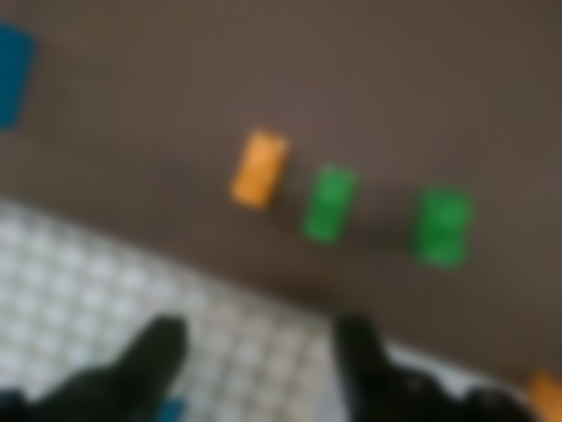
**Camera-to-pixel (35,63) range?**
Maybe 34.2 cm.

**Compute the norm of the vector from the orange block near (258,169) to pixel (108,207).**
17.3 cm

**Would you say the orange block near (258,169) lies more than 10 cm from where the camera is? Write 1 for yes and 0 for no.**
1

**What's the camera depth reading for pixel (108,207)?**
It's 35.0 cm away.

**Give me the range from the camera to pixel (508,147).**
That's 31.3 cm.

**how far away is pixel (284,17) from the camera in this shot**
I'd say 31.7 cm.

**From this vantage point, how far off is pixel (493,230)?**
Maybe 32.2 cm.

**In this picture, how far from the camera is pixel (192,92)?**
The depth is 33.2 cm.

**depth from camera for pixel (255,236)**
34.1 cm or so.

